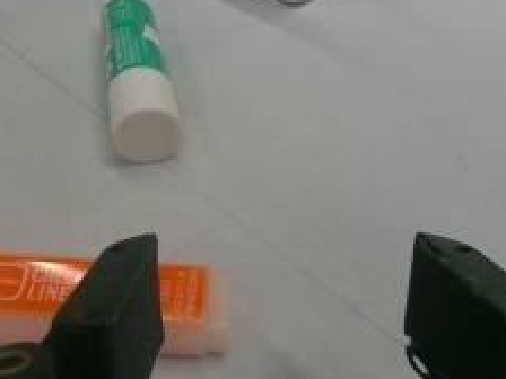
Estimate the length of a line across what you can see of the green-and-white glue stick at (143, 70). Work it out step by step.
True size ≈ 2.2 cm
Opposite edges: (107, 74), (165, 69)
Size in pixels = √((165 − 107)² + (74 − 69)²) = 58 px
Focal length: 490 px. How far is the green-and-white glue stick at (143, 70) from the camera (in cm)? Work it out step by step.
Distance from the camera = focal length × true size / size in pixels = 490 × 2.2 / 58 = 18.6 cm
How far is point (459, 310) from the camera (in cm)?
8.1
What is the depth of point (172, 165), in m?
0.189
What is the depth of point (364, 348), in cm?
14.7
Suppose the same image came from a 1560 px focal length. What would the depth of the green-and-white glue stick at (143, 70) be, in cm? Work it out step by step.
Distance from the camera = focal length × true size / size in pixels = 1560 × 2.2 / 58 = 59.2 cm
